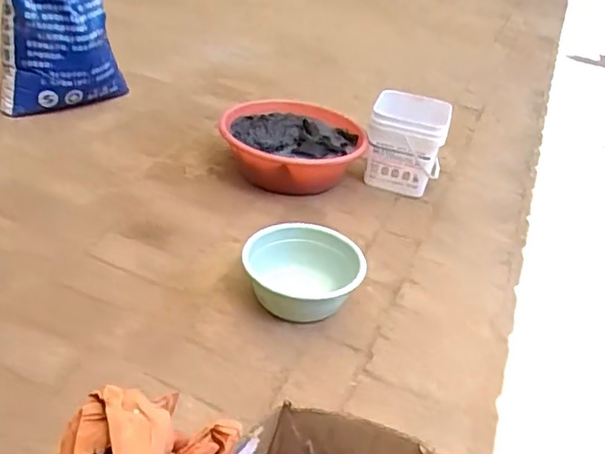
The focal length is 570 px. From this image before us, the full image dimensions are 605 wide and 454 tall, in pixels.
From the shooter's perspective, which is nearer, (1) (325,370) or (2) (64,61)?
(1) (325,370)

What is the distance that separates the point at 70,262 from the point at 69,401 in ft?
1.367

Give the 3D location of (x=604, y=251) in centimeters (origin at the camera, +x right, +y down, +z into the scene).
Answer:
(87.7, 7.0, 165.4)

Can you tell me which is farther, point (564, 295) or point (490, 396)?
point (564, 295)

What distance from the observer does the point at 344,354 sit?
1187 mm

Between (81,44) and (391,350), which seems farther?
(81,44)

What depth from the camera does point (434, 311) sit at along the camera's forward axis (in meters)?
1.343

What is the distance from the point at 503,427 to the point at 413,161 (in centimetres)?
86.0

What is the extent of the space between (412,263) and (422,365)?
35.9 centimetres

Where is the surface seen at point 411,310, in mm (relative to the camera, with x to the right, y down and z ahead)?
(256, 195, 1334)

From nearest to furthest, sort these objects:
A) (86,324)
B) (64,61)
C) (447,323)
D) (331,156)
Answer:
(86,324) < (447,323) < (331,156) < (64,61)

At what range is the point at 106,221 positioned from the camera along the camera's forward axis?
146.7 centimetres

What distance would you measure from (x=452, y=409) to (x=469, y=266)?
507 mm

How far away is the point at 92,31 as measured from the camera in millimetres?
1841

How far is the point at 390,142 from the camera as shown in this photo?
1.677m

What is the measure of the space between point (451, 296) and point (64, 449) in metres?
1.175

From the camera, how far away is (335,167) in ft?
5.279

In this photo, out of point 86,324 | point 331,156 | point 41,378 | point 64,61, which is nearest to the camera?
point 41,378

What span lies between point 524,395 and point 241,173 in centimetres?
102.7

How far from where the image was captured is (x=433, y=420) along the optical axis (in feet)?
3.460

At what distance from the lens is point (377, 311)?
1.315 m

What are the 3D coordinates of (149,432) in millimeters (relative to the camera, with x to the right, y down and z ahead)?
(-91, 122, 339)

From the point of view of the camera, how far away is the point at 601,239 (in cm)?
170.7
